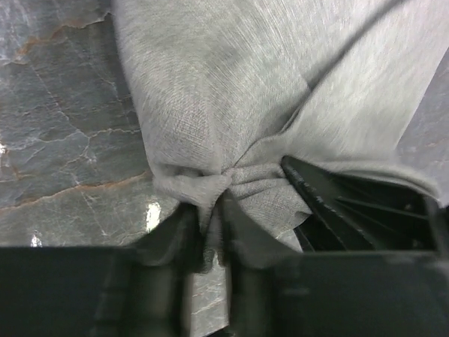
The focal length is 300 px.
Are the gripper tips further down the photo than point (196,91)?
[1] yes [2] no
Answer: [1]
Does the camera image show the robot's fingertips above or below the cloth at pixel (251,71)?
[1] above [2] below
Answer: [2]
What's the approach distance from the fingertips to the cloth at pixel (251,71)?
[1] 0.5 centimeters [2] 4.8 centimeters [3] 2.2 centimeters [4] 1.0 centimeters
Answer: [2]
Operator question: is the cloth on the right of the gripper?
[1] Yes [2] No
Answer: [1]
